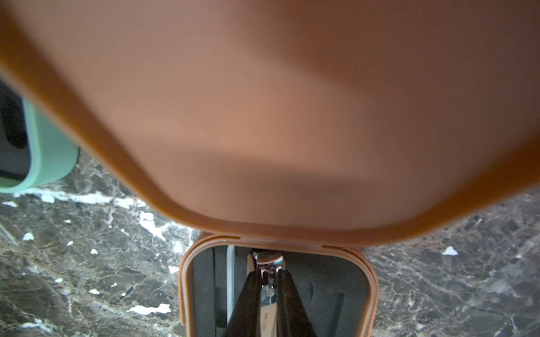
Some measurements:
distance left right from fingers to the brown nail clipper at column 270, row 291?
right: 0.1 cm
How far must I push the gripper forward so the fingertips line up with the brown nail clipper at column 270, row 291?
0.7 cm
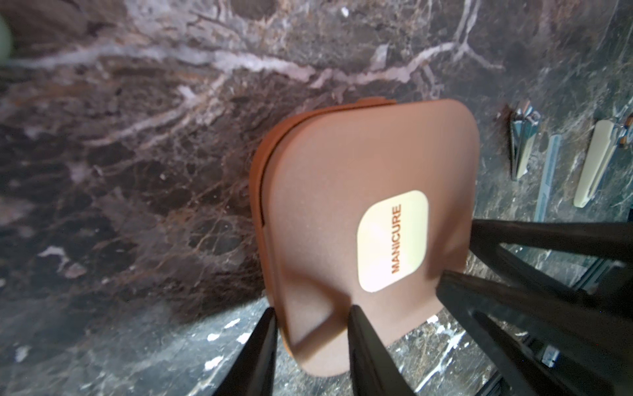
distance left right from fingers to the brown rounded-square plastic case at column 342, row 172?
right: 1.1 cm
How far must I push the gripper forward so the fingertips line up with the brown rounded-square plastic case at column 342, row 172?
0.9 cm
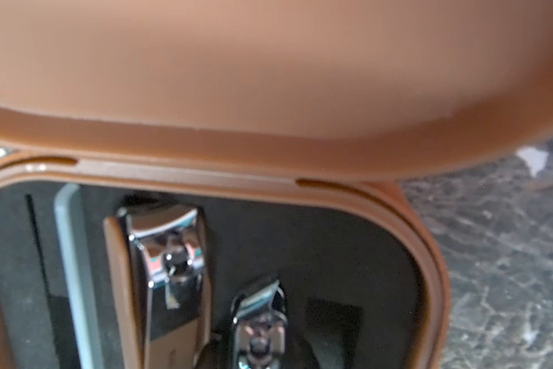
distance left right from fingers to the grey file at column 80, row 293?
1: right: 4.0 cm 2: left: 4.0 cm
2
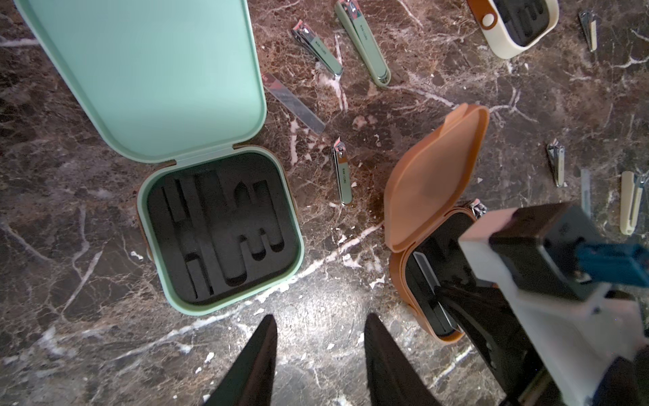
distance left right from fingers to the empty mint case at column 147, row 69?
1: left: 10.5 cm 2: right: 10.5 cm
1
